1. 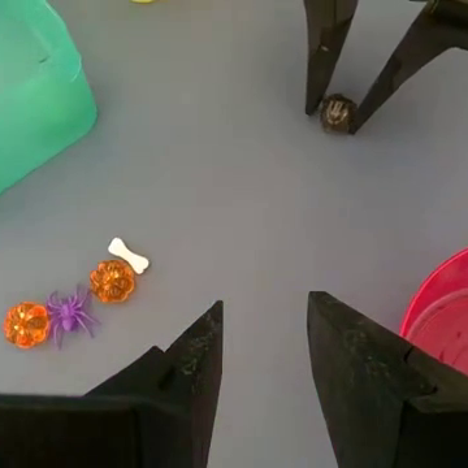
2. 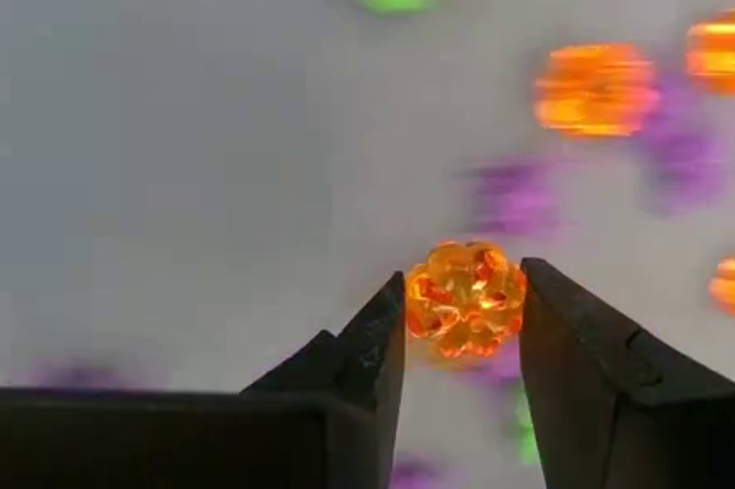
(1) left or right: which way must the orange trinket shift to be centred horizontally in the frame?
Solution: Left
